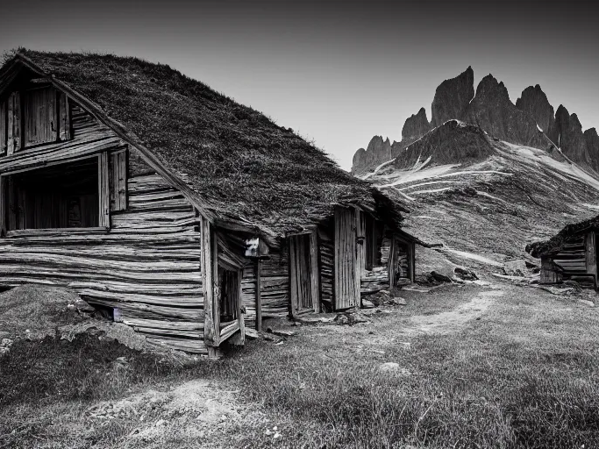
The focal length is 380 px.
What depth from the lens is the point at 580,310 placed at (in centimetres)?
1369

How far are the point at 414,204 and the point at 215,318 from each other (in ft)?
129

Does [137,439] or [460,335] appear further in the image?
[460,335]

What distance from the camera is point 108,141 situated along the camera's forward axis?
29.0 feet

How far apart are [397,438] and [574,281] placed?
19.5 m

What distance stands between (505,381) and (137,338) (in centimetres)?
707

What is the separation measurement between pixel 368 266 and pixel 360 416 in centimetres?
1198

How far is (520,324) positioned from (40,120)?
14563 millimetres

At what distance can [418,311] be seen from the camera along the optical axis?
13525 mm

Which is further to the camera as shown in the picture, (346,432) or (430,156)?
(430,156)

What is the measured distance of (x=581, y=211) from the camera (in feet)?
178

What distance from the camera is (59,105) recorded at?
31.8 ft

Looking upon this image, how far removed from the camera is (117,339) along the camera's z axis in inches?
305

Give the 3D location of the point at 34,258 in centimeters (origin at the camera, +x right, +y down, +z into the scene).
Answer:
(-707, 90, 1006)

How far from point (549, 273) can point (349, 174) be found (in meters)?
12.1

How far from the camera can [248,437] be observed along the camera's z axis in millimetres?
4415

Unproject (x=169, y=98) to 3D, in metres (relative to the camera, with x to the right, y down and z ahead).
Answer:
(-4.42, -4.29, 12.83)

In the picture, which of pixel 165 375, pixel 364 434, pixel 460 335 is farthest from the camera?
pixel 460 335

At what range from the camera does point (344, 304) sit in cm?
1372

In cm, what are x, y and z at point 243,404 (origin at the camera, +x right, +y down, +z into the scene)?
(-79, 256, 534)

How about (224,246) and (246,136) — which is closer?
(224,246)

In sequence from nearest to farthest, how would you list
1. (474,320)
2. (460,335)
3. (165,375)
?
(165,375)
(460,335)
(474,320)

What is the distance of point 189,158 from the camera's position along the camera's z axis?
363 inches
